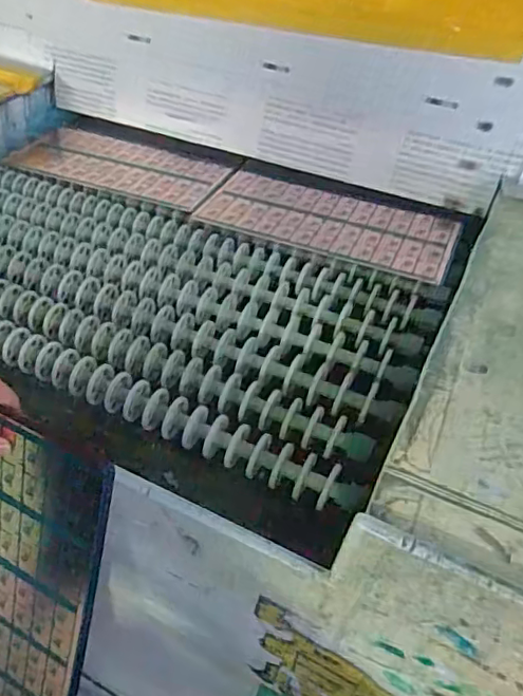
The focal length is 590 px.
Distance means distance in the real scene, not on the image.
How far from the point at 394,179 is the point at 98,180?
39.9 cm

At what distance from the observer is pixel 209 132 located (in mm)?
915

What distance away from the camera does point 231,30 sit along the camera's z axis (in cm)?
83.4

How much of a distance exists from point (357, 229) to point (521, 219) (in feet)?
0.57

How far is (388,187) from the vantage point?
2.838ft

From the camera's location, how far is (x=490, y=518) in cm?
39.3

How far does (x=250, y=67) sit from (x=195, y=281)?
0.36 meters

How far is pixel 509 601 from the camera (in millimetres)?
341

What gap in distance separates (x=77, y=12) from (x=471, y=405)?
808 mm

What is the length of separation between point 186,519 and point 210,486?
3.04 inches

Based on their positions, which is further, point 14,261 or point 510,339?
point 14,261

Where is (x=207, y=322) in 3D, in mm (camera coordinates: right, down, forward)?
(-62, -24, 620)

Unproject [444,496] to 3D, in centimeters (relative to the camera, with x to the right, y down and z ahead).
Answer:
(11.1, 9.7, 40.0)

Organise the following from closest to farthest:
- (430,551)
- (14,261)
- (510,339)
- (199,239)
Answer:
1. (430,551)
2. (510,339)
3. (14,261)
4. (199,239)

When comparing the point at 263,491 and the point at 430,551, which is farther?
the point at 263,491

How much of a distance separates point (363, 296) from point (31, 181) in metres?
0.48

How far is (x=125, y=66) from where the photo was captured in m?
0.91

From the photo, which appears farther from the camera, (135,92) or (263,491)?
(135,92)

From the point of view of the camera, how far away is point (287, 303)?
67.2 centimetres

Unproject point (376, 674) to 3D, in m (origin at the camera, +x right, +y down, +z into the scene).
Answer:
(0.079, 0.238, 0.432)

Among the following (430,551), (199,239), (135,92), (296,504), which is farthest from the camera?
(135,92)

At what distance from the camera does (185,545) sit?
0.45 m

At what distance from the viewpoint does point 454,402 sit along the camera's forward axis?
1.554 ft
